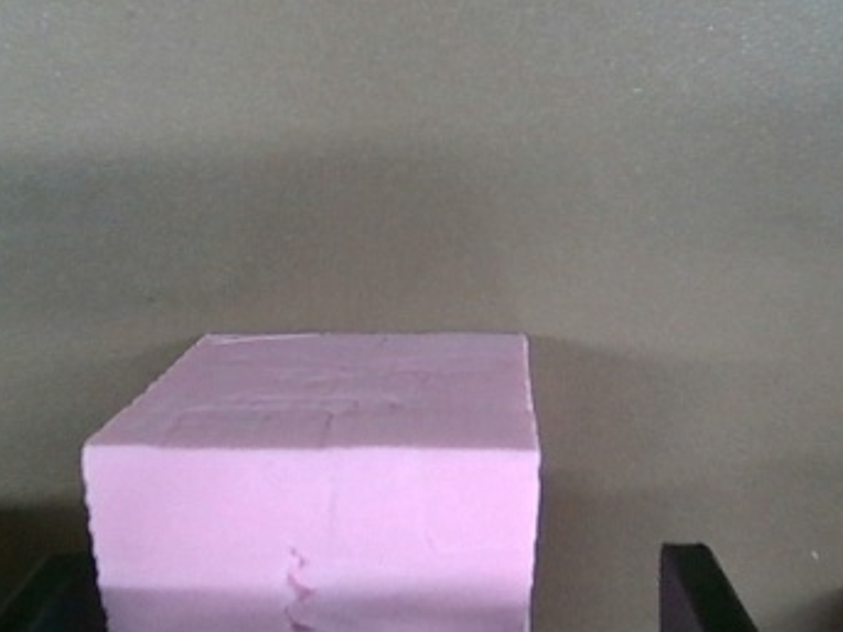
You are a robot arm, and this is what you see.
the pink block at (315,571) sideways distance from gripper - Left: 0.3 inches.
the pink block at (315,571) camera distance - 5.2 inches.
